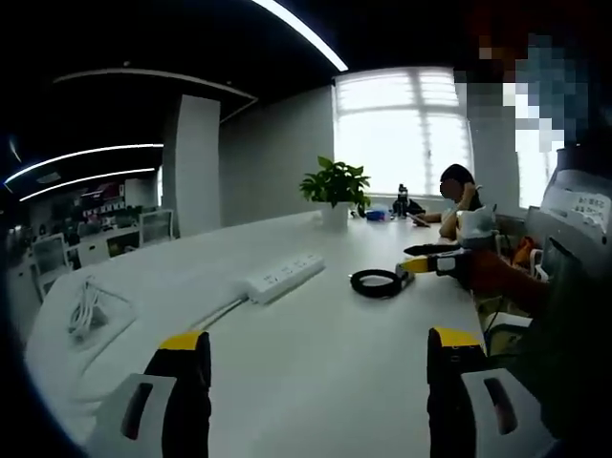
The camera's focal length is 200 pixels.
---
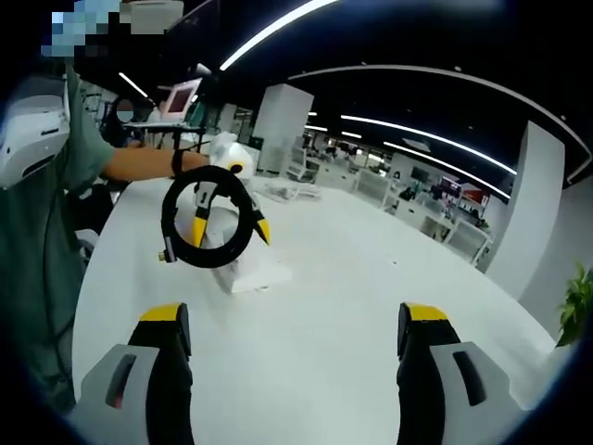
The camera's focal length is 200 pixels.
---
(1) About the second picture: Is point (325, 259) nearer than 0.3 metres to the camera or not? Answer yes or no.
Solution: no
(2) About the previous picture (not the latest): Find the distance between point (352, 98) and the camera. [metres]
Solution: 2.19 metres
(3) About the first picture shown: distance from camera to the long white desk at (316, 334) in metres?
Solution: 0.24 metres
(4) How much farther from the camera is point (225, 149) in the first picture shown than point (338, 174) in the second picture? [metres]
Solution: 0.47 metres
